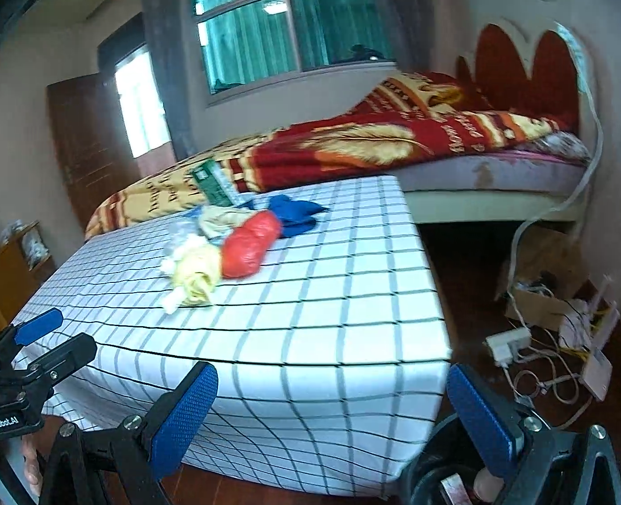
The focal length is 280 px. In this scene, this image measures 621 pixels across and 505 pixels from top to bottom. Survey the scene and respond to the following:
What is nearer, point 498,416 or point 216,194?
point 498,416

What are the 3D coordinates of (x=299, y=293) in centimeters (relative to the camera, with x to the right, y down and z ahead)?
(-1.1, 4.2, 28.0)

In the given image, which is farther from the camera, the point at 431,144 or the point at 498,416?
the point at 431,144

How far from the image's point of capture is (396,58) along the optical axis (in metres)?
1.614

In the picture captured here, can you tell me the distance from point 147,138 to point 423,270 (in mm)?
3307

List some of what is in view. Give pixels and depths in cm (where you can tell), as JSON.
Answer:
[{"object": "cardboard box", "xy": [547, 280]}, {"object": "yellow crumpled bag", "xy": [197, 267], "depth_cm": 28.9}, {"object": "white checked cloth", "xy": [351, 289], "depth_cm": 26.6}, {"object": "red bag", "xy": [251, 245], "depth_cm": 33.1}, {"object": "blue wad", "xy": [295, 213], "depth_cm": 41.8}, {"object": "power strip", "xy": [509, 343], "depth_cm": 54.1}]

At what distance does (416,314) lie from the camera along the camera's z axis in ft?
0.698

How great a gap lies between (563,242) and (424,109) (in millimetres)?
928

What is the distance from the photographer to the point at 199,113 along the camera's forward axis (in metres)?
2.056

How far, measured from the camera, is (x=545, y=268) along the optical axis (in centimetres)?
70.2

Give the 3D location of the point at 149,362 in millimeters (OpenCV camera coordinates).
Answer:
(-179, 113, 242)

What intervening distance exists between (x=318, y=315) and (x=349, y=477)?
0.258 meters

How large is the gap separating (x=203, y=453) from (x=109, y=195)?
2.759 metres

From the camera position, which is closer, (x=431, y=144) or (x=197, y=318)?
(x=197, y=318)

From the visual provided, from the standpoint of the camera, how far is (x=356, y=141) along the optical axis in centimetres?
66.4

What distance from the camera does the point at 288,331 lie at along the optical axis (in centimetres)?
23.4

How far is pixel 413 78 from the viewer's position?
131.7 cm

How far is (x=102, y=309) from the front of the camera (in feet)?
1.189
